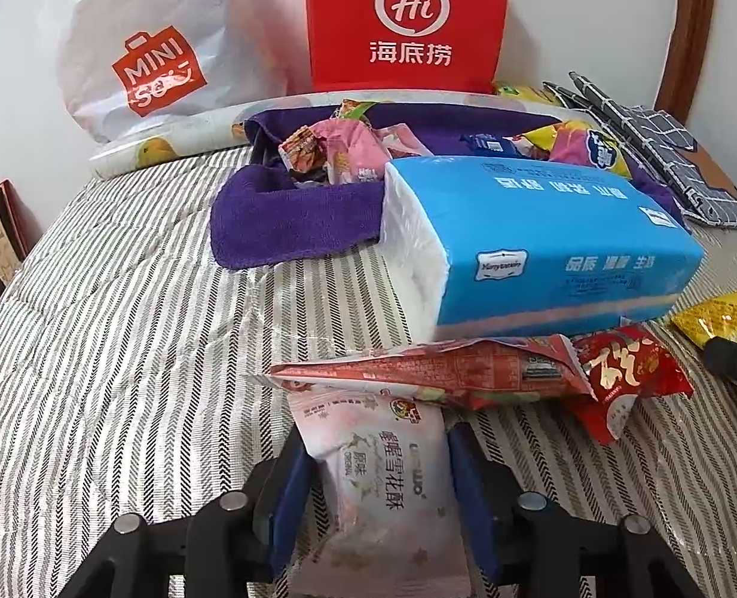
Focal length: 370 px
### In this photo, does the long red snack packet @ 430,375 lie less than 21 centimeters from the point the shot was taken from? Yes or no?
yes

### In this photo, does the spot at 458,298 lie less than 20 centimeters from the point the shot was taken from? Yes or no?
yes

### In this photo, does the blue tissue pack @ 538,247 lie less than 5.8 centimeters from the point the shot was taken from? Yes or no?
no

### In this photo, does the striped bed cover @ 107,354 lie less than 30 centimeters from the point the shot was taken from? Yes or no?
yes

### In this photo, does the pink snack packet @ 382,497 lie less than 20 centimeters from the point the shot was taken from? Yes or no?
yes

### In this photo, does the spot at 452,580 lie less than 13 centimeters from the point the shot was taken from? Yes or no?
yes

